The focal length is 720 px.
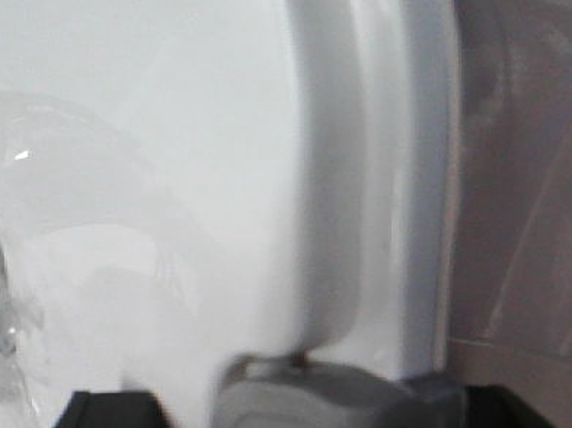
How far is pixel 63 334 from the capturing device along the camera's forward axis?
12.7 cm

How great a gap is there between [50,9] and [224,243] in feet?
0.145

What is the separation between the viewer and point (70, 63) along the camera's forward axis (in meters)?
0.106

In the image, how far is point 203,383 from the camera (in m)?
0.101

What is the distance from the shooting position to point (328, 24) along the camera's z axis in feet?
0.262

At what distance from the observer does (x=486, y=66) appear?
100mm

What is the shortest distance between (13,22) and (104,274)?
0.041 metres

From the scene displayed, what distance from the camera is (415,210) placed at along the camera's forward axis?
85 mm

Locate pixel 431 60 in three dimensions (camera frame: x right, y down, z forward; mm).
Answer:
(16, -17, 81)

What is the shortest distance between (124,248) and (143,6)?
0.037 metres

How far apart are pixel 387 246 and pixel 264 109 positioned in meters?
0.022

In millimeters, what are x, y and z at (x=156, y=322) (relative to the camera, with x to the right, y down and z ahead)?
(-19, 16, 107)

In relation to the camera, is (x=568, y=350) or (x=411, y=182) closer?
(x=411, y=182)

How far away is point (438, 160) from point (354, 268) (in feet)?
0.054

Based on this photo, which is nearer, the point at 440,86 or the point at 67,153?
the point at 440,86

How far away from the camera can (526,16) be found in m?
0.108

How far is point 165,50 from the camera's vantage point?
0.303ft

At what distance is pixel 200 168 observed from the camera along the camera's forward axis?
9.4 cm

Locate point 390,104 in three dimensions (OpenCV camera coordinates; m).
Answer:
(0.012, -0.012, 0.082)
